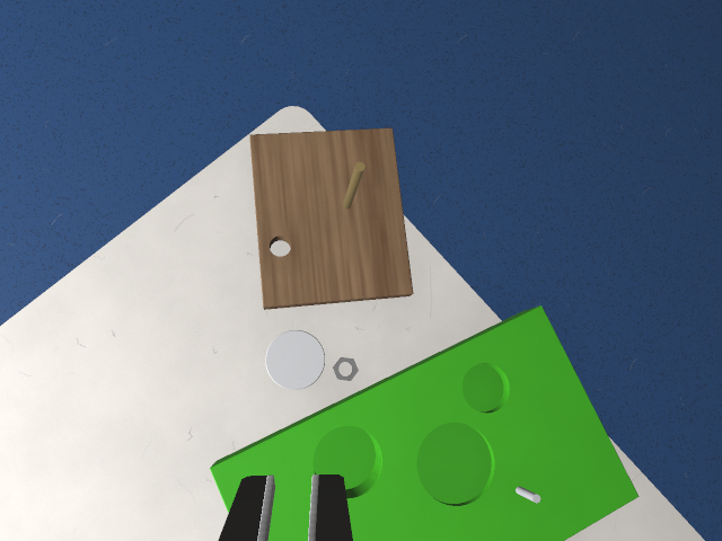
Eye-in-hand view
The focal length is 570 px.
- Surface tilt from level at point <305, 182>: 0°
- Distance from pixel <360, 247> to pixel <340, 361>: 6.8cm
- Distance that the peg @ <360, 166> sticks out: 6.4cm
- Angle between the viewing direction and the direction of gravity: 13°
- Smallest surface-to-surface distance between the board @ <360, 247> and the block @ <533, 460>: 3.8cm
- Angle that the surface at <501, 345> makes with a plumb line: 90°
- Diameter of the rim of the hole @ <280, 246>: 1.3cm
